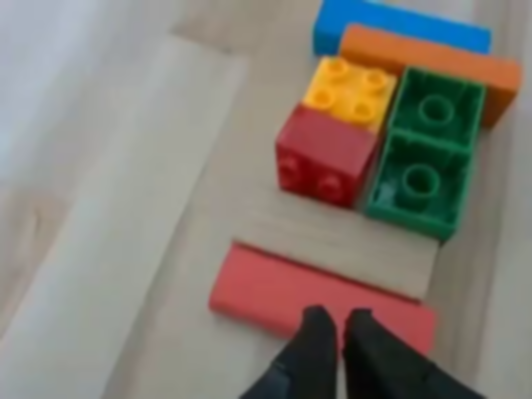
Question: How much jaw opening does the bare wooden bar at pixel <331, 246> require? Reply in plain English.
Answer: The bare wooden bar at pixel <331, 246>: about 24 millimetres.

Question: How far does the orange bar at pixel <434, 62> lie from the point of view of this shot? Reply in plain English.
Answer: 175 millimetres, roughly.

